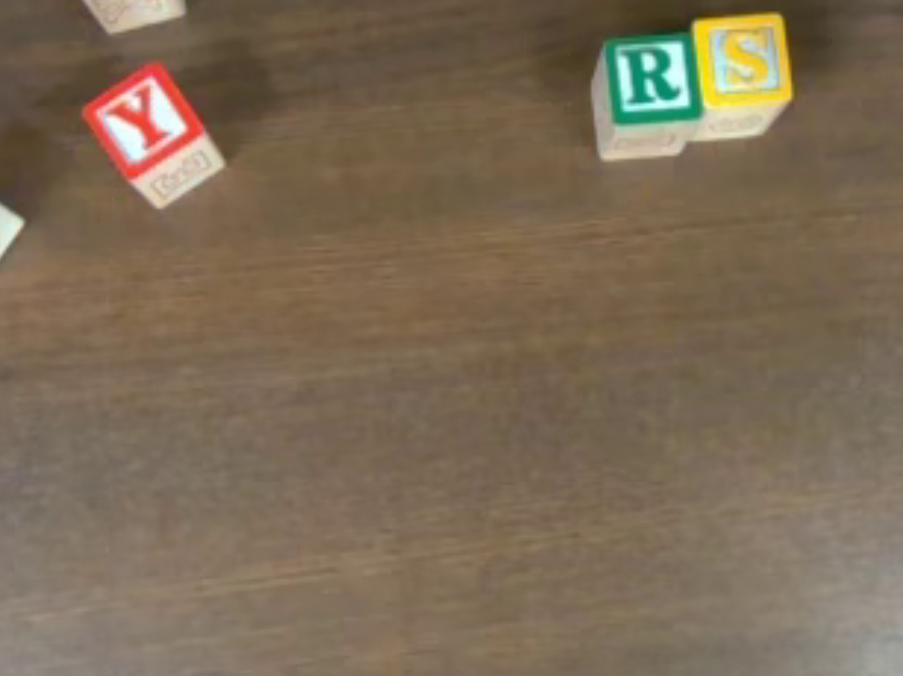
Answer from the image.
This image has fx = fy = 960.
**Question:** Suppose the camera were aimed squarely at the yellow-faced wooden cube at pixel x=742, y=63. Which way, right or left, should it pan to center the red-edged cube at pixel x=142, y=119?
**Answer:** Left.

**Question:** A vertical partition drawn in the image halfway between the red-edged cube at pixel x=142, y=119 and the yellow-faced wooden cube at pixel x=742, y=63 splits the picture in two. Which part holds the red-edged cube at pixel x=142, y=119: right or left?
**Answer:** Left.

